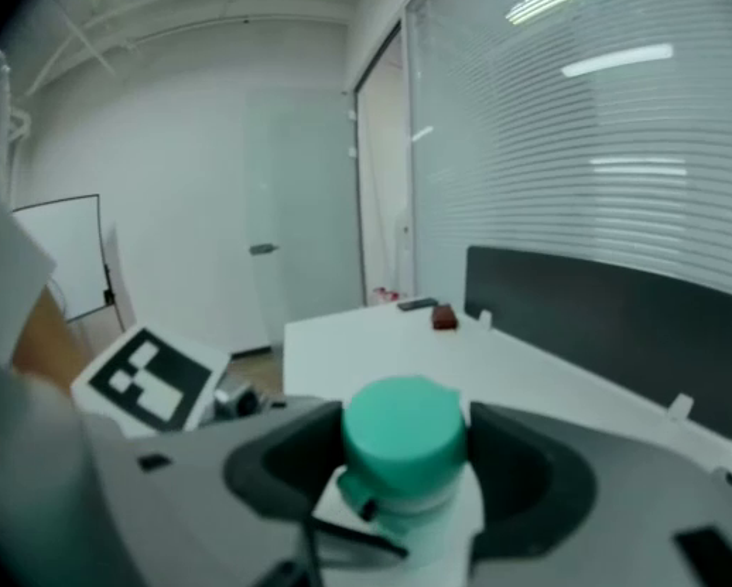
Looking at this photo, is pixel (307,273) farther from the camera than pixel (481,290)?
yes
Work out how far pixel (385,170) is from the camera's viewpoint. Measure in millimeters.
2122 mm
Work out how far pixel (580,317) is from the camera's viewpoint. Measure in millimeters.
319 mm
